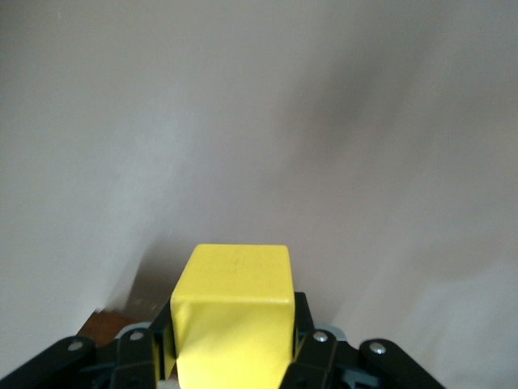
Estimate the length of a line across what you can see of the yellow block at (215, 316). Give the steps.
Physical size ≈ 4.9 cm
Edge pixels: (171, 316), (294, 316)
Apparent size = 294 - 171 = 123 px
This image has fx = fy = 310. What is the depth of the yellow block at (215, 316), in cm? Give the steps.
Depth = focal length · physical size / apparent size = 310 · 4.9 / 123 = 12.3 cm
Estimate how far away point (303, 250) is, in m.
0.540
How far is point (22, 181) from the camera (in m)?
0.483
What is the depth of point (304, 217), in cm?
52.5
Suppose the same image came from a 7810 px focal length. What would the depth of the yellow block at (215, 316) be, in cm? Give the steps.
Depth = focal length · physical size / apparent size = 7810 · 4.9 / 123 = 311.1 cm
